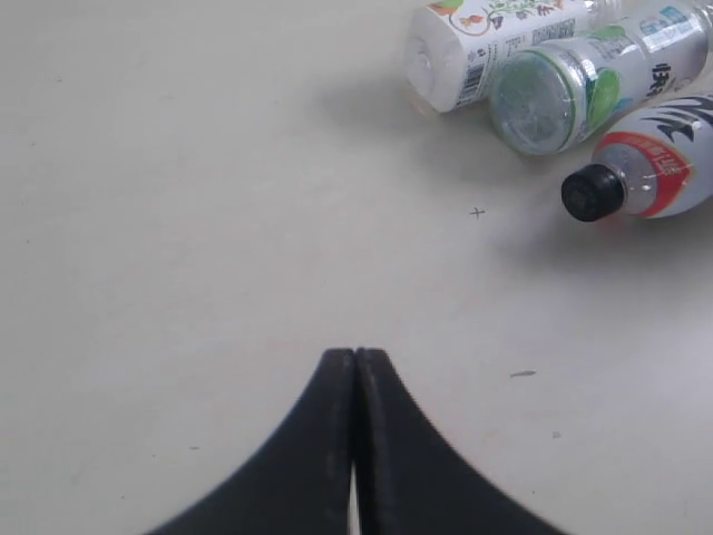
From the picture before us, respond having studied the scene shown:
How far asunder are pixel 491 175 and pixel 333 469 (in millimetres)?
314

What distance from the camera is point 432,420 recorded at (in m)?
0.264

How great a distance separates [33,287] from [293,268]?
0.440 ft

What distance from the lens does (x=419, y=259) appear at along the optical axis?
31.9cm

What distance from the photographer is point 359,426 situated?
97mm

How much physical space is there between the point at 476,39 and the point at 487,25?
0.015 meters

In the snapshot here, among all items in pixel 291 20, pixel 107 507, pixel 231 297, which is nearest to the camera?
pixel 107 507

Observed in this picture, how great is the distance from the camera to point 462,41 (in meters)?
0.345

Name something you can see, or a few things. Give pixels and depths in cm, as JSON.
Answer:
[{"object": "red-white bottle", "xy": [651, 174], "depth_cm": 30.4}]

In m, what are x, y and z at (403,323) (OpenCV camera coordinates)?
(0.027, 0.043, 0.293)

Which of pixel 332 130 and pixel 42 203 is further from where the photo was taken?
pixel 332 130

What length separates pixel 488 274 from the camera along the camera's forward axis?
0.316 metres

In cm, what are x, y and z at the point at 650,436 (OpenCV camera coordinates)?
(14.4, 9.4, 27.0)

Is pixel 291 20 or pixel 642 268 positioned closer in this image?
pixel 642 268

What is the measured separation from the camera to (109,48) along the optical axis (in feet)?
1.331

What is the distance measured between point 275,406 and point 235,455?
28mm

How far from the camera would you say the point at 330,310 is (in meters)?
0.294

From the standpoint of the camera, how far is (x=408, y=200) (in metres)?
0.344
